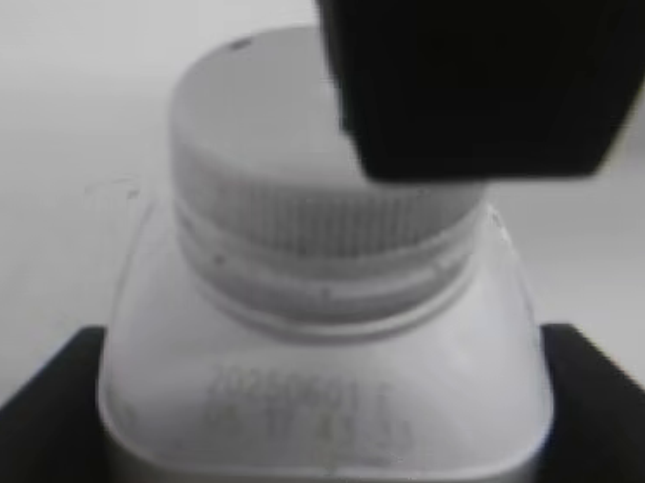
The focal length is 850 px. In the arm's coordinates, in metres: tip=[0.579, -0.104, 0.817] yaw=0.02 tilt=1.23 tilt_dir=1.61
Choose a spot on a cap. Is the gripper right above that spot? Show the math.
Cap: pixel (270, 163)
Where the gripper would land: (325, 394)
Error right in the image ≈ -0.005 m
Error up in the image ≈ -0.001 m
Image right, in the arm's axes = (cos(yaw), sin(yaw)) = (cos(0.02), sin(0.02)) = (1.000, 0.020)
Image up, in the arm's axes = (-sin(yaw), cos(yaw)) = (-0.020, 1.000)
Move = error right · image right + error up · image up = -0.005 · (1.000, 0.020) + (-0.001) · (-0.020, 1.000) = (-0.005, -0.001) m
Goal = tip + move = (0.579, -0.104) + (-0.005, -0.001) = (0.574, -0.105) m
Length of the move = √((-0.005)² + (-0.001)²) = 0.005 m
Lined up (within 0.02 m)? 0.005 < 0.02, so yes
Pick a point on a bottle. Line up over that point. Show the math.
Bottle: pixel (322, 423)
Where the gripper would land: (325, 394)
Error right in the image ≈ 0.001 m
Error up in the image ≈ -0.016 m
Image right, in the arm's axes = (cos(yaw), sin(yaw)) = (cos(0.02), sin(0.02)) = (1.000, 0.020)
Image up, in the arm's axes = (-sin(yaw), cos(yaw)) = (-0.020, 1.000)
Move = error right · image right + error up · image up = 0.001 · (1.000, 0.020) + (-0.016) · (-0.020, 1.000) = (0.001, -0.016) m
Goal = tip + move = (0.579, -0.104) + (0.001, -0.016) = (0.580, -0.120) m
Length of the move = √(0.001² + (-0.016)²) = 0.016 m
Lined up before the move (within 0.02 m)? 0.016 < 0.02, so yes
